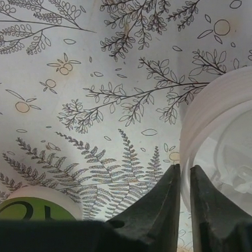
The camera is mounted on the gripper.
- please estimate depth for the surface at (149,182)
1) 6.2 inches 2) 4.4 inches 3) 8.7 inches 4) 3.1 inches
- 3) 8.7 inches
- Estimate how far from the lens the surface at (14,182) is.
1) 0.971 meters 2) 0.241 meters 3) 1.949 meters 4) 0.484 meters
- 2) 0.241 meters
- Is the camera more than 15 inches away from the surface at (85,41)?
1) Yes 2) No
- 2) No
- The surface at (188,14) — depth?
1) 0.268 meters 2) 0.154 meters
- 2) 0.154 meters
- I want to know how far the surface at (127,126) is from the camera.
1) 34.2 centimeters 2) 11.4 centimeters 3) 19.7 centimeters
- 3) 19.7 centimeters
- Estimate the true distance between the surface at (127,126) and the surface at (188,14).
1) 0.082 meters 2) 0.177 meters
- 1) 0.082 meters
